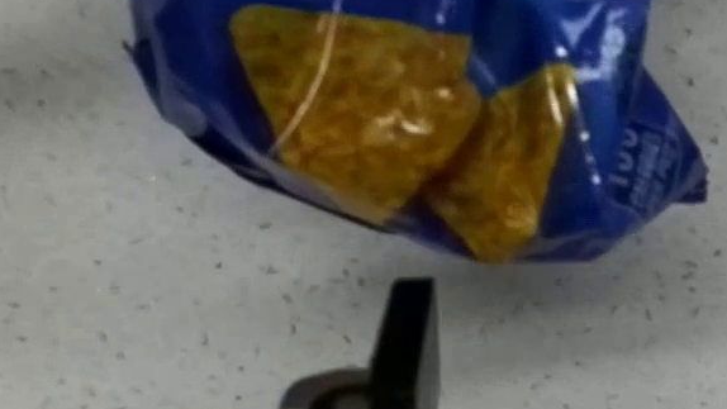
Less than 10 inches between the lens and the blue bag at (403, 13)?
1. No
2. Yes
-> 2
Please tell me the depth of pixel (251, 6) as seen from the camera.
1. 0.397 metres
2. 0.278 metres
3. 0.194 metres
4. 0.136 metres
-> 4
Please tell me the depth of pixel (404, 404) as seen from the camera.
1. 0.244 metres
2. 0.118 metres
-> 2
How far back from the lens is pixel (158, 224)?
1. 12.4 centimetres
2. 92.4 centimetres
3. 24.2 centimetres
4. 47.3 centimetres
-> 3
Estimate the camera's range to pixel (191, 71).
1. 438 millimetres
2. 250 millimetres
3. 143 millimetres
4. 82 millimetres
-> 3
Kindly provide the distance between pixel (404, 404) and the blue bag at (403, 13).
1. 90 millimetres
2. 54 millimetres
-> 2
